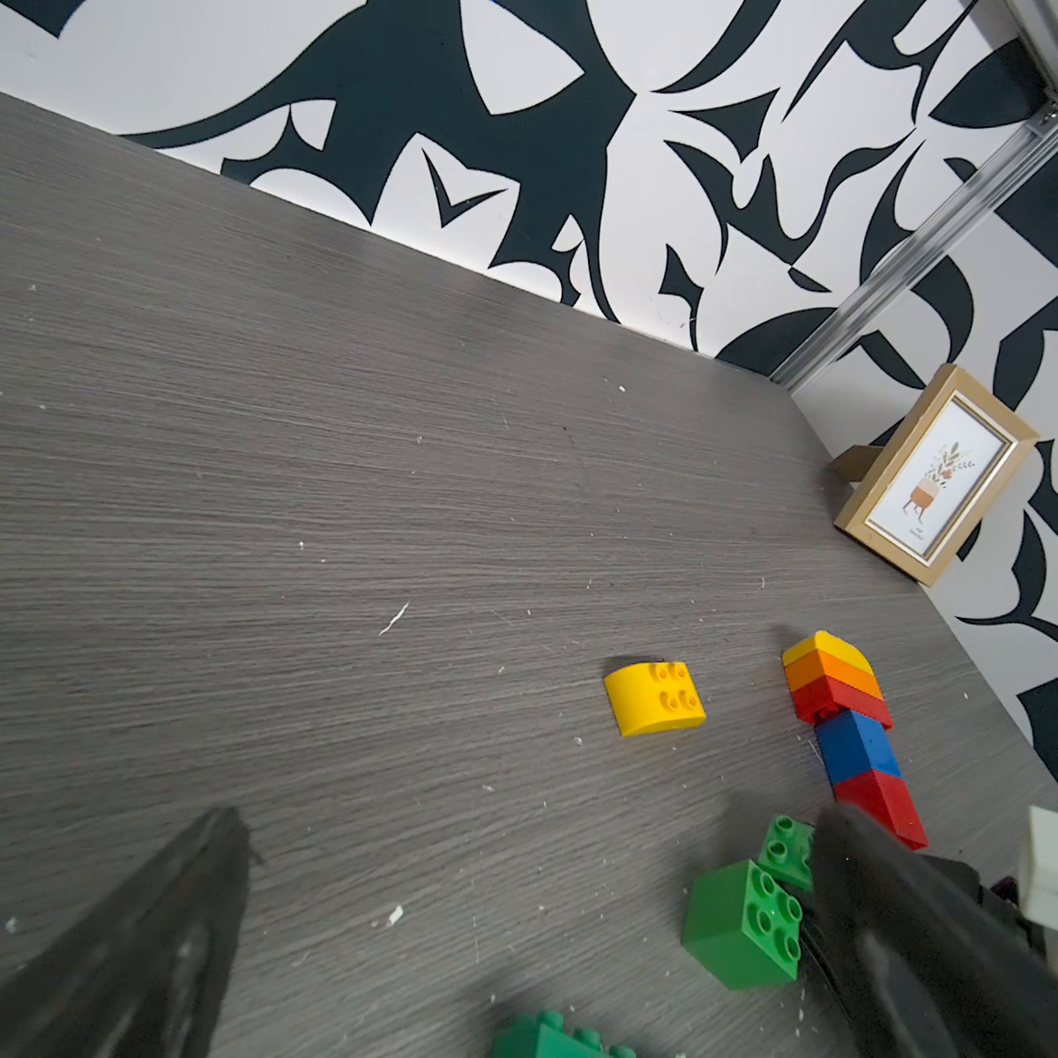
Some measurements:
Does the green lego brick at 742,912 measure wider than 2 cm across?
(A) Yes
(B) No
(A)
Give me the depth of the green lego brick at 742,912.
(A) 25.6 cm
(B) 12.5 cm
(C) 6.1 cm
(D) 52.5 cm
(A)
